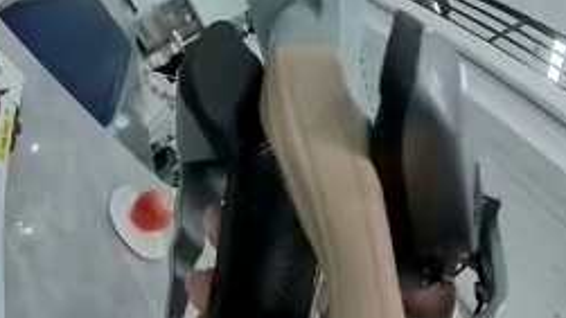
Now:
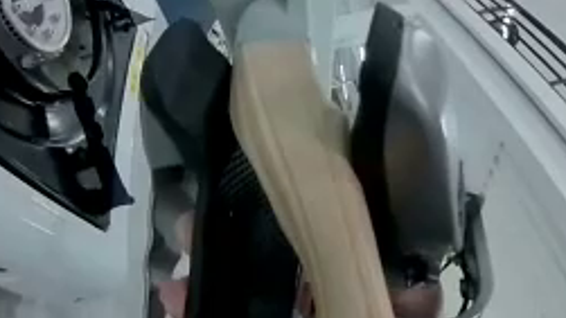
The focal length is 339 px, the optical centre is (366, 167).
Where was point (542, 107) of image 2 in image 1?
[487, 65]
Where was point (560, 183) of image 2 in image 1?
[525, 133]
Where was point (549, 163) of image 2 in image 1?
[509, 117]
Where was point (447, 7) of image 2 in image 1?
out of view
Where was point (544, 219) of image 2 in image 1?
[524, 173]
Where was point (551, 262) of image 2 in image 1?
[544, 212]
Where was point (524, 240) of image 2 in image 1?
[512, 198]
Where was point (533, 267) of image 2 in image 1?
[529, 221]
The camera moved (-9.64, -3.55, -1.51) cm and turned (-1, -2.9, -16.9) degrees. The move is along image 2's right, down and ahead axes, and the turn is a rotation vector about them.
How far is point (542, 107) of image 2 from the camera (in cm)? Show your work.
In image 1: (487, 65)
Lens distortion: too large to triangulate
Estimated depth ≈ 218.0 cm
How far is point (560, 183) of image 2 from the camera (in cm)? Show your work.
In image 1: (525, 133)
Lens distortion: too large to triangulate
Estimated depth ≈ 189.2 cm
